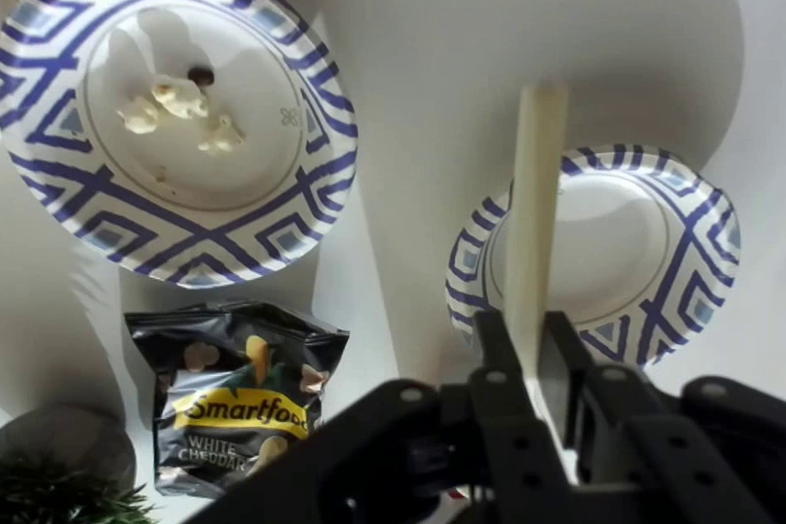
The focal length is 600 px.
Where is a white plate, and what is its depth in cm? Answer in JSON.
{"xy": [203, 220], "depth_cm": 31.2}
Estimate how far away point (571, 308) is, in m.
0.365
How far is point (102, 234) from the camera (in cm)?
28.8
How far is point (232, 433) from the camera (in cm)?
37.2
